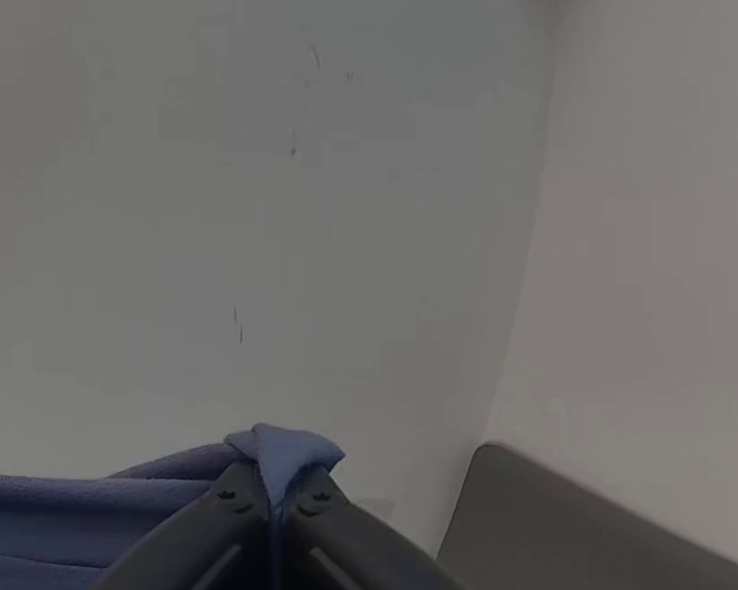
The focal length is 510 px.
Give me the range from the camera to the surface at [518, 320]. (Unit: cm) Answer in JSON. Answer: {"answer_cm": 129.1}
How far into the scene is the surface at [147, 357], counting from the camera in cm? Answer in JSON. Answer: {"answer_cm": 95.3}
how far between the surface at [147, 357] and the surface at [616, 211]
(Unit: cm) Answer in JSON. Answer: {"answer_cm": 105.2}
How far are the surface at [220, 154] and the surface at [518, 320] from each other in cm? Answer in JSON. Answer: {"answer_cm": 83.2}
